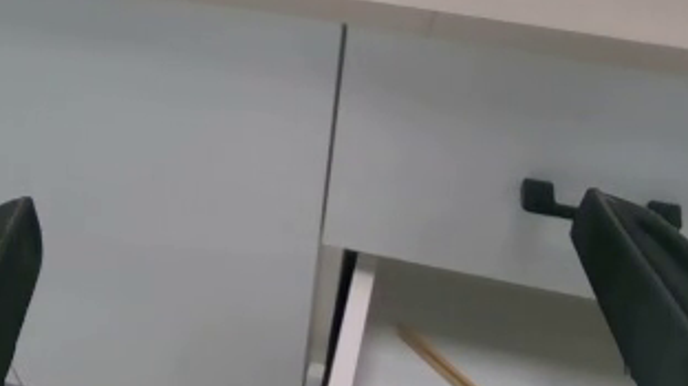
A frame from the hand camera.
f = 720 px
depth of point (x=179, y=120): 482 mm.
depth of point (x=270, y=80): 446 mm.
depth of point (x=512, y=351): 724 mm.
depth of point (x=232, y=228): 556 mm.
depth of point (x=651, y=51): 381 mm.
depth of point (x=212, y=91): 459 mm.
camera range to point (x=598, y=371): 724 mm.
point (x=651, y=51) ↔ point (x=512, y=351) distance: 412 mm.
